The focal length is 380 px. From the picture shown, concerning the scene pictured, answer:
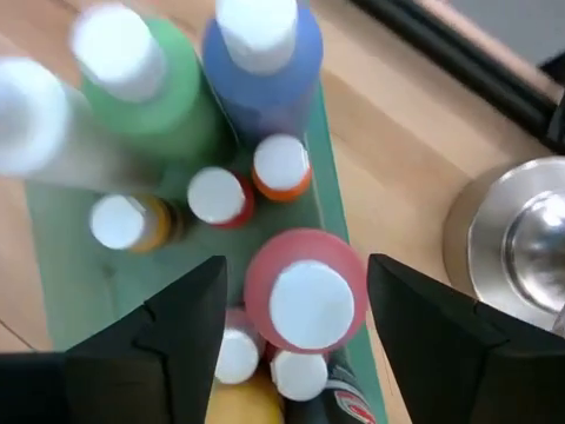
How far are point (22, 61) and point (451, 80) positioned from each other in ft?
0.903

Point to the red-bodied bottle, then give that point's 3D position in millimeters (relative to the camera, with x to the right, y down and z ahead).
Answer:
(307, 296), at (8, 27, 125)

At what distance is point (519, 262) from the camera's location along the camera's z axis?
9.72 inches

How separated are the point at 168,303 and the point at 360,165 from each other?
0.237 m

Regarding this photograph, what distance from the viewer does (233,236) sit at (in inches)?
11.32

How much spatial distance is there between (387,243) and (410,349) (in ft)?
0.689

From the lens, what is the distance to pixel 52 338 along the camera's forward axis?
0.936 ft

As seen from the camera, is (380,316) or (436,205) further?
(436,205)

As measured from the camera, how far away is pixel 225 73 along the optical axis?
0.496 feet

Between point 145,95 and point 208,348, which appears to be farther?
point 145,95

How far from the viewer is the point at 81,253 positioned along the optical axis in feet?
0.943

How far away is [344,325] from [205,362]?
5.7 cm

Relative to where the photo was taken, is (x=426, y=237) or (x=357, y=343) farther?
(x=426, y=237)

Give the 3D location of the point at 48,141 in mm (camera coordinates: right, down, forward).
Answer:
(-95, -28, 151)

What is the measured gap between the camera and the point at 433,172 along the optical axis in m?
0.290

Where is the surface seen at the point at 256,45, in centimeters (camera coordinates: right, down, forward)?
(-0.9, -5.5, 12.7)

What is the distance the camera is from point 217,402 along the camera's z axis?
0.576ft

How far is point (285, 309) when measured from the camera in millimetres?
125
